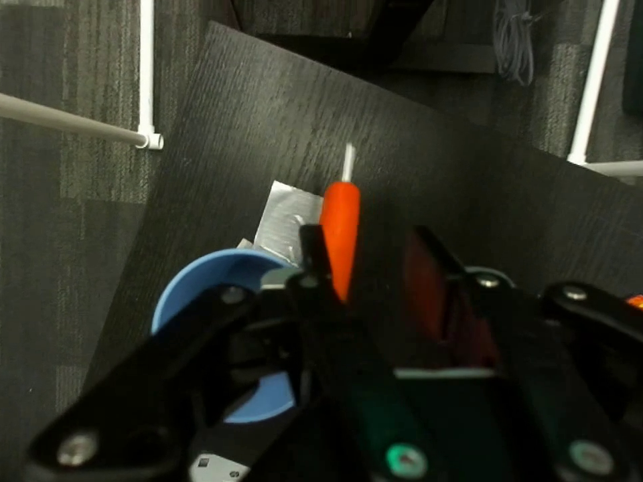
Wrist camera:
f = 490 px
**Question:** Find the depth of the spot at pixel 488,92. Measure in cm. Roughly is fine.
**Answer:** I'd say 108 cm.

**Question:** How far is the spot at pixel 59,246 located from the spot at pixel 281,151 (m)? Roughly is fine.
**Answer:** ~0.96 m

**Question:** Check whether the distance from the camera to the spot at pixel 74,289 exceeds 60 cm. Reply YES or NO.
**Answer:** YES

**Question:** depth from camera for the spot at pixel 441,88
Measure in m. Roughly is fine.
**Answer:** Its depth is about 1.08 m.

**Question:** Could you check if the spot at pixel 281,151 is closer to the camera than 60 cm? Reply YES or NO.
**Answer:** YES

